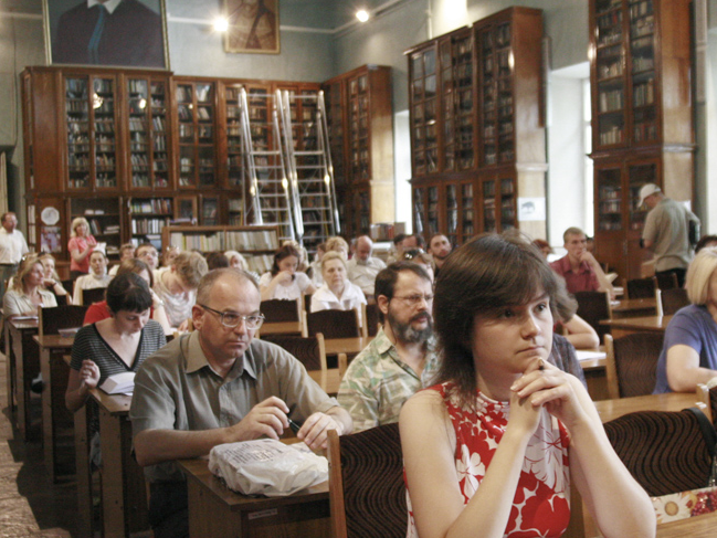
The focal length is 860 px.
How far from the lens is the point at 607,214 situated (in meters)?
10.4

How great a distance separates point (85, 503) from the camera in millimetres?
4184

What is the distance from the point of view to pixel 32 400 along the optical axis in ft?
24.7

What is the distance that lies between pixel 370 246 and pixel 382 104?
21.6 feet

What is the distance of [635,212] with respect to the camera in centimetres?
993

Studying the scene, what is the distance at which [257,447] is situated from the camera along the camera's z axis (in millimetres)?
2251

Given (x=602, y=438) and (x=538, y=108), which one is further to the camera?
(x=538, y=108)

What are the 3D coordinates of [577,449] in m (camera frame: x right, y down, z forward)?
(0.40, 0.33, 1.55)

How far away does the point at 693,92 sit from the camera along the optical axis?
9622 mm

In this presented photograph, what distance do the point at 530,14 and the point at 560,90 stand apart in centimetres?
111

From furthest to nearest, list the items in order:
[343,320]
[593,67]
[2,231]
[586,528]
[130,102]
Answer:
[130,102], [2,231], [593,67], [343,320], [586,528]

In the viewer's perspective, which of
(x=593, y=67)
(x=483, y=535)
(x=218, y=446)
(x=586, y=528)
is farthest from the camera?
(x=593, y=67)

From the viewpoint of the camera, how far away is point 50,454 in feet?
17.0

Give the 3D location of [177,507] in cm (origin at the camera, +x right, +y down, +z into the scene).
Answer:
(-58, 77, 277)

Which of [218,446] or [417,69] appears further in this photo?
[417,69]

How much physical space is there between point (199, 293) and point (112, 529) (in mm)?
1126

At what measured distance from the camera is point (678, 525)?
1.63m

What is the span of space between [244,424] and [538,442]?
1.04 metres

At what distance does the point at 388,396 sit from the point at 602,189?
27.3 feet

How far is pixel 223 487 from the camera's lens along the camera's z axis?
2.21 m

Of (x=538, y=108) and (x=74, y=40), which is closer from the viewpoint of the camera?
(x=538, y=108)

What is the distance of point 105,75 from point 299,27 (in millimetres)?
4153

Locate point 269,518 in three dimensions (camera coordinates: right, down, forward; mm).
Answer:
(-222, 619, 2126)
